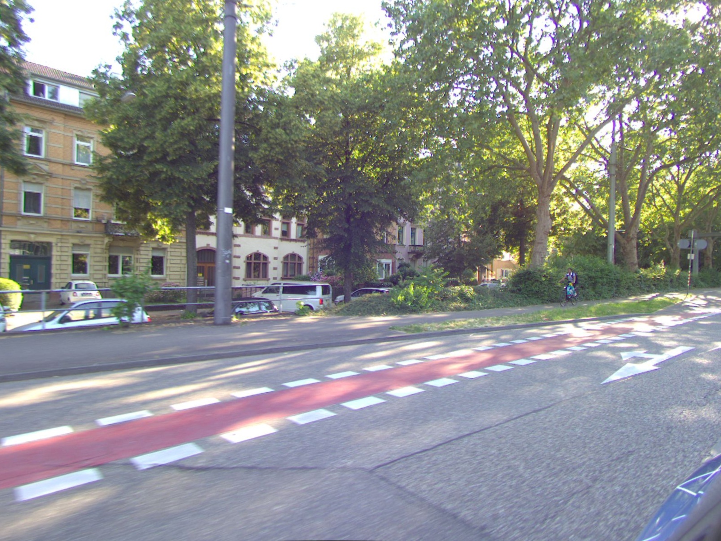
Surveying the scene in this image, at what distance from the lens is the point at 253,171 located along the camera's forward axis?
18728mm

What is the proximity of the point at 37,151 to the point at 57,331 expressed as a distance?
95.7 feet

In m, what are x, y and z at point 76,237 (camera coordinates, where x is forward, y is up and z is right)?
(27.89, 2.03, -18.43)

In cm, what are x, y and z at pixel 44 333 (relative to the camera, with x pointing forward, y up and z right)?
(868, -124, -640)

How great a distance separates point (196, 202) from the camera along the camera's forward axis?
19.8 m

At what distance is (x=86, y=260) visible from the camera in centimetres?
2854

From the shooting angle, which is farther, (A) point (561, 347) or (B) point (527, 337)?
(B) point (527, 337)

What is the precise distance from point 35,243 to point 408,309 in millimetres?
29815

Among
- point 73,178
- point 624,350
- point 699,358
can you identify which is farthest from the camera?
point 73,178

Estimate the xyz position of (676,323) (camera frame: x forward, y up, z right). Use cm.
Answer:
(1375, -149, 923)

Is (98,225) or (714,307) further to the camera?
(98,225)

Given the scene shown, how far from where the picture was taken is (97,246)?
94.5ft

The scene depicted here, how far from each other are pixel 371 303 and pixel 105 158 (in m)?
12.8

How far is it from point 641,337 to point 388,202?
52.7ft

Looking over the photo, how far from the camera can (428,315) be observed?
45.2 feet

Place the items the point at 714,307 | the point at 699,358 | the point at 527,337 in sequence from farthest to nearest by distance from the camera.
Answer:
the point at 714,307
the point at 527,337
the point at 699,358

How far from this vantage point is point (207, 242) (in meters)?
34.4

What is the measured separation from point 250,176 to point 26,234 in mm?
17082

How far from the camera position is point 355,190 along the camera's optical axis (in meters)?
27.0

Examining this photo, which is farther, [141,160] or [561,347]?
[141,160]

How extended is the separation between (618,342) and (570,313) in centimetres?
574

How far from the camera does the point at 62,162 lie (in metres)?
27.2

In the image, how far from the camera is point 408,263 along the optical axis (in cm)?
4940
